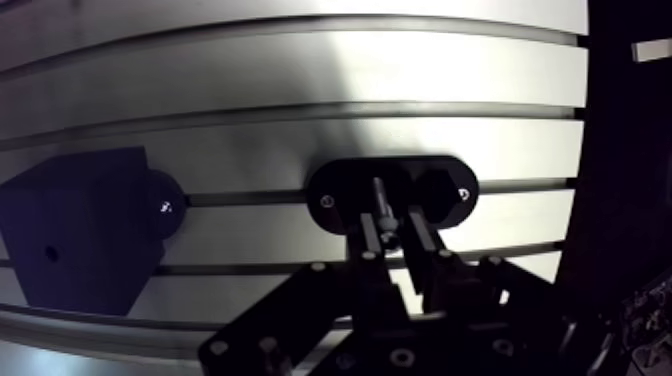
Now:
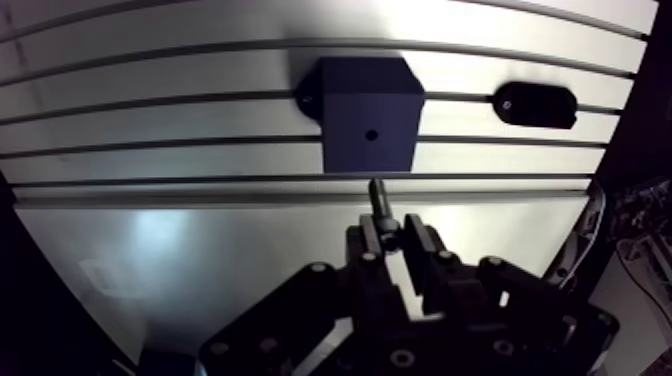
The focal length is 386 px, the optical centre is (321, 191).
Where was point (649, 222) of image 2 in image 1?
[666, 320]
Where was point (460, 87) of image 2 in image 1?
[241, 183]
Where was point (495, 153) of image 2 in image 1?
hidden
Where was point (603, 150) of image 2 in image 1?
[559, 252]
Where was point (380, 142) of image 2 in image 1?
[65, 261]
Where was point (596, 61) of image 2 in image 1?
[497, 97]
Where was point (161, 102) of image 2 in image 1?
out of view
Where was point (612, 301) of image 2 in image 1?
out of view
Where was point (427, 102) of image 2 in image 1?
[197, 212]
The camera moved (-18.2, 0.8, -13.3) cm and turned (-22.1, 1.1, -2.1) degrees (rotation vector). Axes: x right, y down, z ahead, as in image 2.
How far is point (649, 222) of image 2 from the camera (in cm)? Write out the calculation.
In image 1: (666, 320)
Lens distortion: too large to triangulate
Estimated depth ~ 160.9 cm
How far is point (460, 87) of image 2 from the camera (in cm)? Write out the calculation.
In image 1: (241, 183)
Lens distortion: too large to triangulate
Estimated depth ~ 34.0 cm
